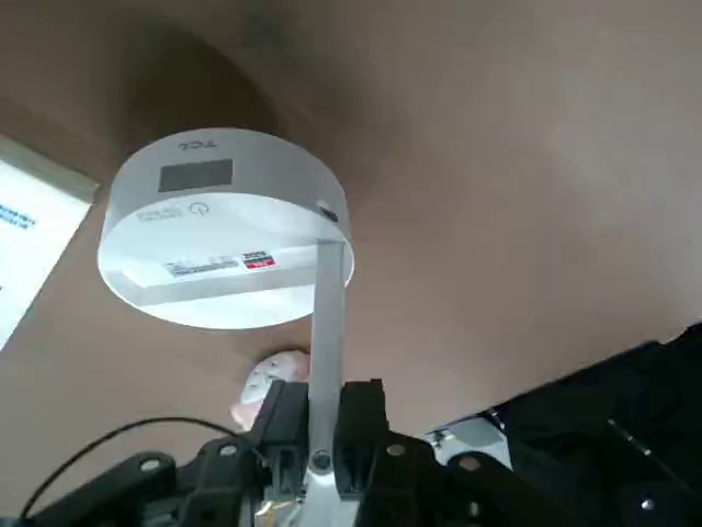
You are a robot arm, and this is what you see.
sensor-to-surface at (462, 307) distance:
37.2cm
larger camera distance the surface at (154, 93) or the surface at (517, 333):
the surface at (517, 333)
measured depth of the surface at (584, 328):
41.6cm
